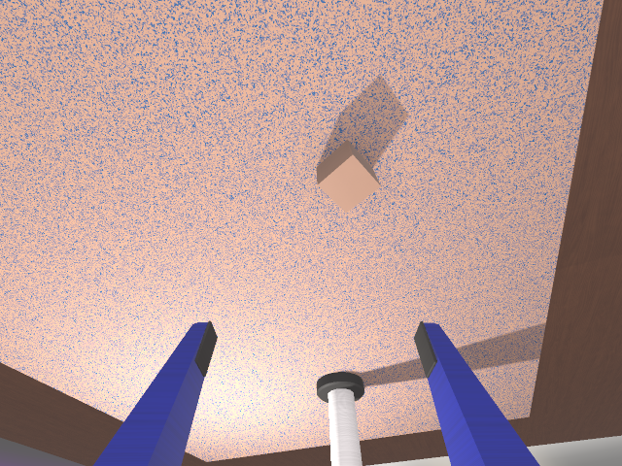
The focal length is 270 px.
**my fingertips and the cube, less than 5.7 cm apart?**
No

**Compute the distance between the fingertips and the spot at x=13, y=213.**
Approximately 37.1 cm

**Side of the spot at x=252, y=228 with respect to the end effector: left or right?**
Left

**Should the jaws be shifted right to match up with the spot at x=334, y=92?**
Yes

**How far ahead of your fingertips is the spot at x=252, y=228, counting only the way the gripper faces?**
Approximately 17.3 cm

